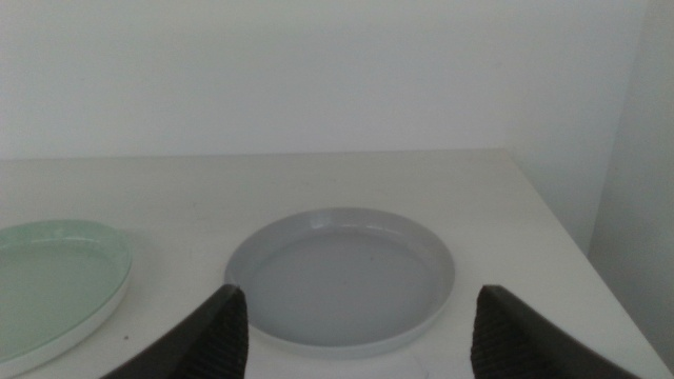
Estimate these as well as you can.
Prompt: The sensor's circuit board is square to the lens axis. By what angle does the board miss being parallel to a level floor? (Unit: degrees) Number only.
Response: 64

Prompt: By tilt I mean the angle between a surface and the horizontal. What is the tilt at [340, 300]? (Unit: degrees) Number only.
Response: 0

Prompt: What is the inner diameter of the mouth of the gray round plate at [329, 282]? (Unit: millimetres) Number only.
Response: 173

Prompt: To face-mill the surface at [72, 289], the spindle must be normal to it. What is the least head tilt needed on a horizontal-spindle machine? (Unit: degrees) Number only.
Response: 90

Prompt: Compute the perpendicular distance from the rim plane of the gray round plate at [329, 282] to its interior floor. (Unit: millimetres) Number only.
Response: 17

